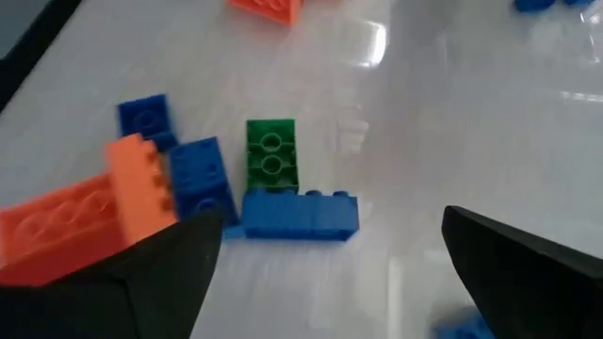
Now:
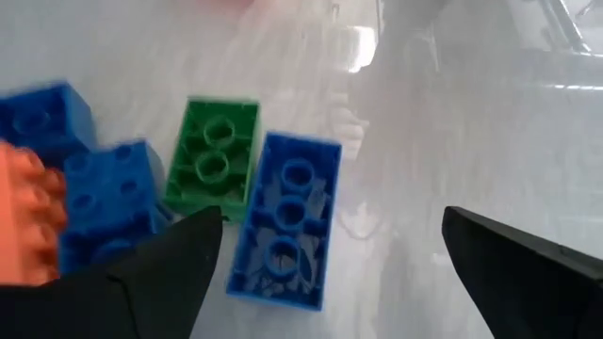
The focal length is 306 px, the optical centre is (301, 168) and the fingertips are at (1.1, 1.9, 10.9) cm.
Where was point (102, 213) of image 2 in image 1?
[196, 182]
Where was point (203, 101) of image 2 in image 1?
[256, 122]
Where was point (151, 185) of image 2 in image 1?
[226, 168]
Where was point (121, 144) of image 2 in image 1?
[204, 139]
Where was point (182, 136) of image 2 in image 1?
[247, 145]
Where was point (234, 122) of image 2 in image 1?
[280, 135]
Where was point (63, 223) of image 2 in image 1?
[172, 187]
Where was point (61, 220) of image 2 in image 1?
[171, 185]
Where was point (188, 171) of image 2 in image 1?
[257, 168]
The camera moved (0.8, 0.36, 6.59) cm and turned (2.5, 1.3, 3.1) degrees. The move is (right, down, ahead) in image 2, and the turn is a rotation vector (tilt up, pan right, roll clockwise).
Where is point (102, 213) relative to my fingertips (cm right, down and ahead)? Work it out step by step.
Match in image 1: (196, 182)
Lens distortion: small
With the camera's turn undone = (196, 182) rotated by (-2.5, -1.3, -3.1) degrees = (189, 201)
Disparity in x = 189 - 102 = 87 px
Pixels from centre = 189 - 301 = -112 px
Depth = (focal length * move right - pixels from centre * move ahead) / disparity = (306 * 0.8 - (-112) * 6.59) / 87 = (244.8 - (-738.08)) / 87 = 982.88 / 87 = 11.3 cm
Right of the camera = (x - centre x) * depth / focal length = (102 - 301) * 11.3 / 306 = -7.3 cm
Down from the camera = (y - centre y) * depth / focal length = (213 - 168) * 11.3 / 306 = 1.7 cm
Offset = (right, down, depth) - fingertips = (-7.3, 1.7, 11.3) - (1.1, 1.9, 10.9) = (-8.4, -0.2, 0.4) cm
Is that point where the fingertips would close? no
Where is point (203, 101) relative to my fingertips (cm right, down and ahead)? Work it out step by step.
Match in image 1: (256, 122)
Lens distortion: small
With the camera's turn undone = (256, 122) rotated by (-2.5, -1.3, -3.1) degrees = (247, 138)
Disparity in x = 247 - 203 = 44 px
Pixels from centre = 247 - 301 = -54 px
Depth = (focal length * move right - pixels from centre * move ahead) / disparity = (306 * 0.8 - (-54) * 6.59) / 44 = (244.8 - (-355.86)) / 44 = 600.66 / 44 = 13.7 cm
Right of the camera = (x - centre x) * depth / focal length = (203 - 301) * 13.7 / 306 = -4.4 cm
Down from the camera = (y - centre y) * depth / focal length = (101 - 168) * 13.7 / 306 = -3.0 cm
Offset = (right, down, depth) - fingertips = (-4.4, -3.0, 13.7) - (1.1, 1.9, 10.9) = (-5.5, -4.9, 2.8) cm
Is that point where the fingertips would close? no
